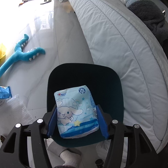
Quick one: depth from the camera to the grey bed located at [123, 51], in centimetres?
19.9 centimetres

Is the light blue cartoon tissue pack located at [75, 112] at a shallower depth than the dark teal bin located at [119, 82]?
yes

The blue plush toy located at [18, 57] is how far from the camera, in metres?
0.357 metres

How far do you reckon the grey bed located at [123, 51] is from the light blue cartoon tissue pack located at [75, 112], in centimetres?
20.8 centimetres

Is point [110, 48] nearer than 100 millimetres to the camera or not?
no

